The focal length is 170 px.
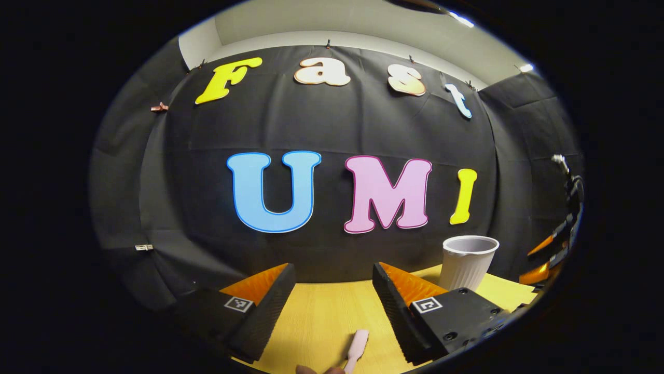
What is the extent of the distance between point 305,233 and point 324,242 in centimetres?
7.3

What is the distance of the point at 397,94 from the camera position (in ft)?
1.592

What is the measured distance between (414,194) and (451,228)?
0.959 feet

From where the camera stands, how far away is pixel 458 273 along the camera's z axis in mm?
341

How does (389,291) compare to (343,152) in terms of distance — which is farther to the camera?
(343,152)

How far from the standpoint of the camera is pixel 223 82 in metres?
0.403

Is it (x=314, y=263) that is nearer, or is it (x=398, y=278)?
(x=398, y=278)

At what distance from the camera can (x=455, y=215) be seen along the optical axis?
0.568 metres

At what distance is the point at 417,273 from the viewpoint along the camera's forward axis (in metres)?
0.586

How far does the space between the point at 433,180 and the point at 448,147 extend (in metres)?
0.174

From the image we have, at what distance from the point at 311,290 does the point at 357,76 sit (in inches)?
35.77

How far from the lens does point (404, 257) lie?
0.572 metres

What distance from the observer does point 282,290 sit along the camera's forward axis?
0.099m

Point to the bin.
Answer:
(467, 263)

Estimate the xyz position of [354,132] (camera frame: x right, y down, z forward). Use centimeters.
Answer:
(6.8, -20.3, 48.6)

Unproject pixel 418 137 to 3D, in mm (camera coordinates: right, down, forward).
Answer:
(313, -214, 514)

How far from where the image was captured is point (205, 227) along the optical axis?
464 mm
